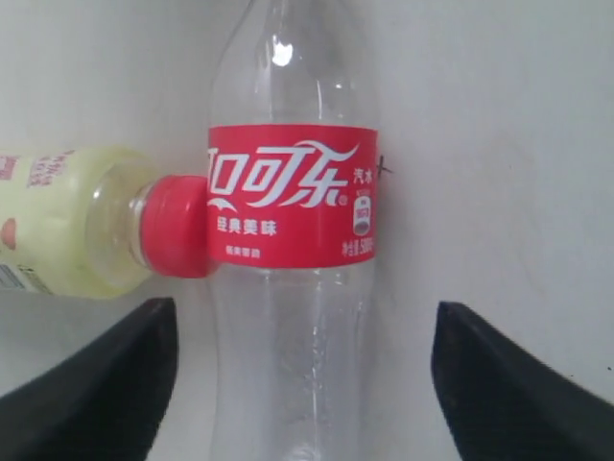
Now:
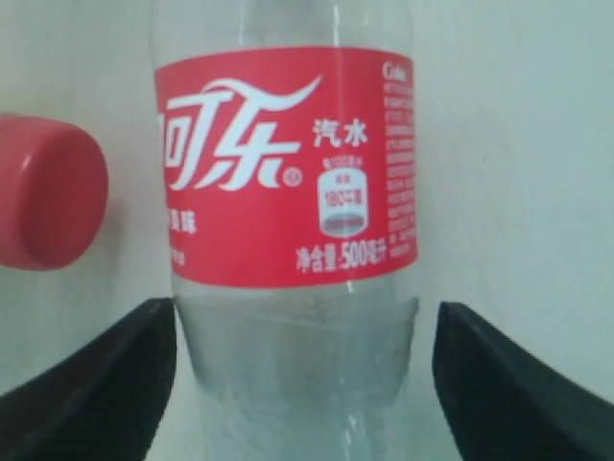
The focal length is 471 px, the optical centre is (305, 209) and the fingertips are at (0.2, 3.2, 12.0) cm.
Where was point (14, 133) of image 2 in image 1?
[178, 188]
